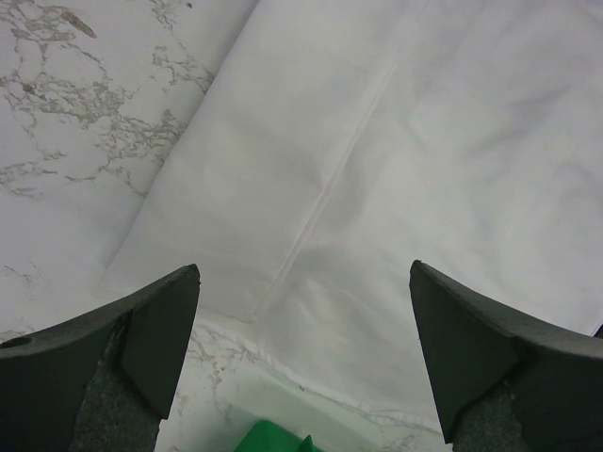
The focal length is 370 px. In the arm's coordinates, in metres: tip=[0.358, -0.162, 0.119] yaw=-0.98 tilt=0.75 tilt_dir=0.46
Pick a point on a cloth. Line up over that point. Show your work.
Cloth: at (365, 138)
Going straight down, the gripper lands at: (285, 233)
Gap right in the image ~ 0.055 m
Gap up in the image ~ 0.063 m
Image right, in the arm's axes = (cos(yaw), sin(yaw)) = (cos(-0.98), sin(-0.98)) = (0.557, -0.830)
Image up, in the arm's axes = (-sin(yaw), cos(yaw)) = (0.830, 0.557)
Move = gap right * image right + gap up * image up = 0.055 * (0.557, -0.830) + 0.063 * (0.830, 0.557) = (0.083, -0.011) m
Goal = tip + move = (0.358, -0.162) + (0.083, -0.011) = (0.441, -0.173) m
Length of the move = sqrt(0.083**2 + (-0.011)**2) = 0.084 m
Lined up before the move (within 0.02 m)? 0.084 >= 0.02, so no
